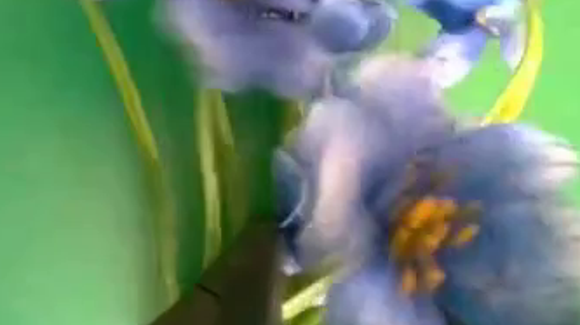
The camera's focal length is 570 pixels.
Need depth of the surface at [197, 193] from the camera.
I'd say 6.0 inches.
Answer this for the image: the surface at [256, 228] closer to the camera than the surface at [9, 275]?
Yep
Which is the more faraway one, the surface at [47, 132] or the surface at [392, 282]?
The surface at [47, 132], by depth.
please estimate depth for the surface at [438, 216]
Depth: 3.2 inches.
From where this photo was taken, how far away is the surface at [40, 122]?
Somewhere near 5.6 inches.
